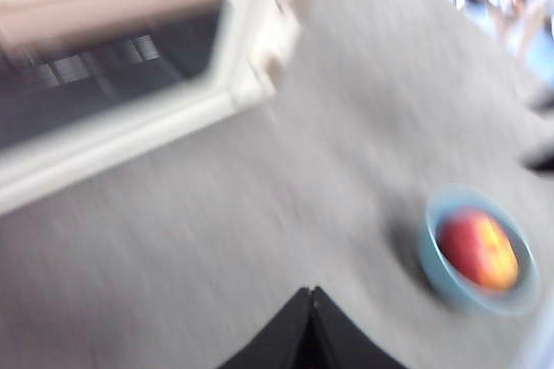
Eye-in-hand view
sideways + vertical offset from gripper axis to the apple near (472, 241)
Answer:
right: 15.1 centimeters, then down: 11.1 centimeters
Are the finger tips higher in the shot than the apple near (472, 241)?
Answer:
no
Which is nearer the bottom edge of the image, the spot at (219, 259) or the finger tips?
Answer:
the finger tips
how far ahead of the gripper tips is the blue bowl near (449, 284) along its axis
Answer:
28.2 centimeters
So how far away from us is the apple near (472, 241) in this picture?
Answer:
43.7 centimeters
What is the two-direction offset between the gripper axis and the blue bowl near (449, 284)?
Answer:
right: 13.0 centimeters, then down: 15.0 centimeters
